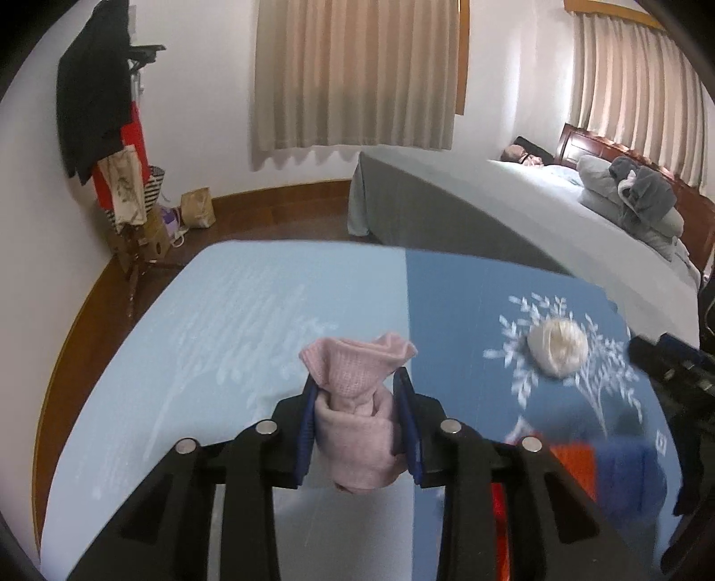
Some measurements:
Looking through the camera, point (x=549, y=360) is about 18.2 centimetres away.
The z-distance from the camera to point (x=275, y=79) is 119.3 centimetres.
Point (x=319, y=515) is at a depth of 11.6 centimetres.
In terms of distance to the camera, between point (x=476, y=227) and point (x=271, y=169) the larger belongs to point (x=271, y=169).
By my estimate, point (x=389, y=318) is 23.8 centimetres from the camera.
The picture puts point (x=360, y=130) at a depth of 160.0 centimetres.
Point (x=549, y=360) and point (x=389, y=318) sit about 14.6 centimetres from each other.
